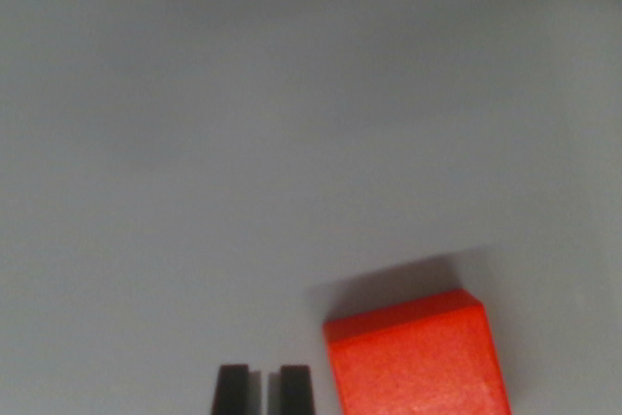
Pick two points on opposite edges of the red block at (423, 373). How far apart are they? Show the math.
Physical size ≈ 4.5 cm
Edge pixels: (338, 395), (498, 355)
Size in pixels = sqrt((498 - 338)^2 + (395 - 355)^2) = 165 px
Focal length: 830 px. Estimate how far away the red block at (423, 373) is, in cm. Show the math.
Distance from the camera = focal length * physical size / size in pixels = 830 * 4.5 / 165 = 22.6 cm
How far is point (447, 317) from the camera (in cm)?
23.0
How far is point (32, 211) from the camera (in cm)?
24.4
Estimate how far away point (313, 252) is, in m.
0.247
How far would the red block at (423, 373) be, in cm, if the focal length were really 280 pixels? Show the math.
Distance from the camera = focal length * physical size / size in pixels = 280 * 4.5 / 165 = 7.6 cm
